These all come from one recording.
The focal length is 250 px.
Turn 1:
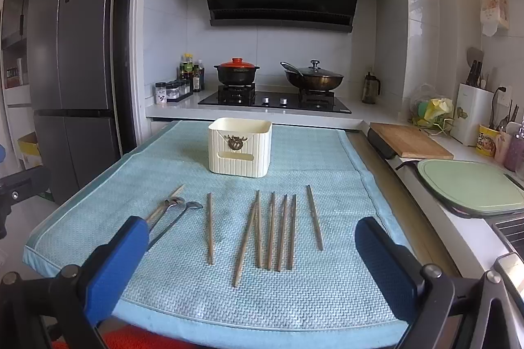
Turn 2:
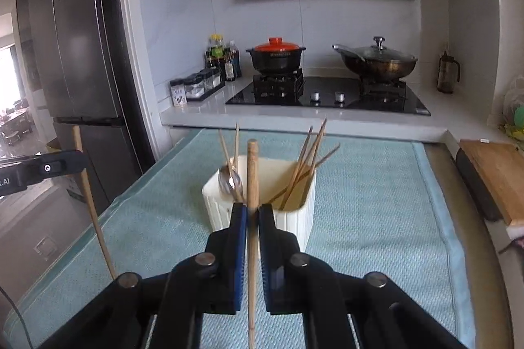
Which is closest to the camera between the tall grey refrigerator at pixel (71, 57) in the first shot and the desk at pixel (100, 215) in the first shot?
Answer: the desk
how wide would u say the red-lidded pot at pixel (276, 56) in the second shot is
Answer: approx. 20.7 cm
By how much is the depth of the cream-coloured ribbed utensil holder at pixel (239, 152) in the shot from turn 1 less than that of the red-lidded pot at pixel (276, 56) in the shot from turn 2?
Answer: 28.9 cm
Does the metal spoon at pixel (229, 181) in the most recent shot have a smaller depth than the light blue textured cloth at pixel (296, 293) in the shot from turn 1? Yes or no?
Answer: no
